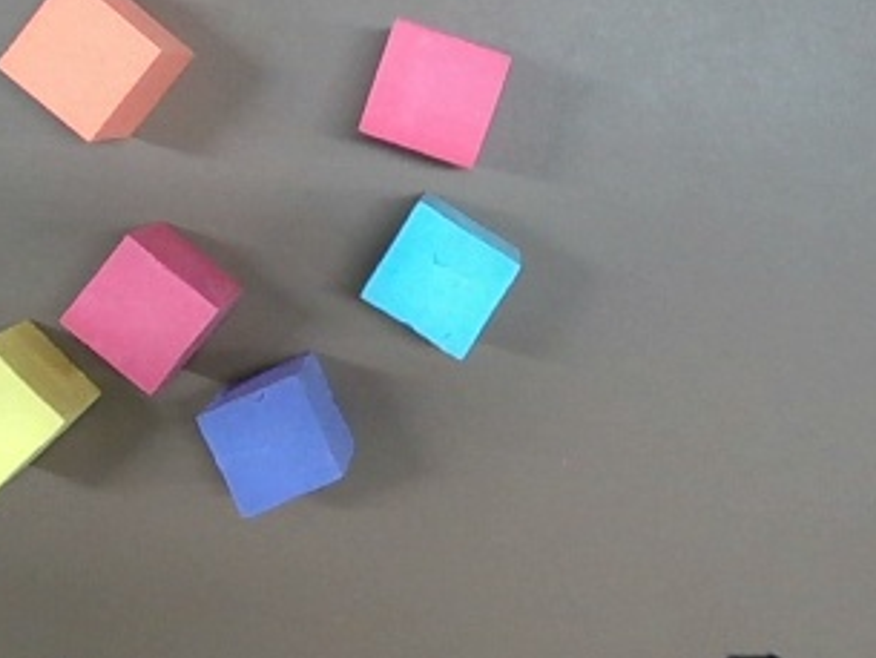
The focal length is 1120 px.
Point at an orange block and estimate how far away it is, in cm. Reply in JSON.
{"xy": [96, 56], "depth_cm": 53.8}
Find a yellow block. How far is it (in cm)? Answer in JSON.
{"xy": [12, 395], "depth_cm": 56.9}
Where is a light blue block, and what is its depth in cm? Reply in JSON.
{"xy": [446, 271], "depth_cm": 55.7}
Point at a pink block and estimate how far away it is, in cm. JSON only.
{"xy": [159, 294], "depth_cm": 56.3}
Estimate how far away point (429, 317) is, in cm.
56.1
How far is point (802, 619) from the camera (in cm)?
64.1
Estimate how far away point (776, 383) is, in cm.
62.1
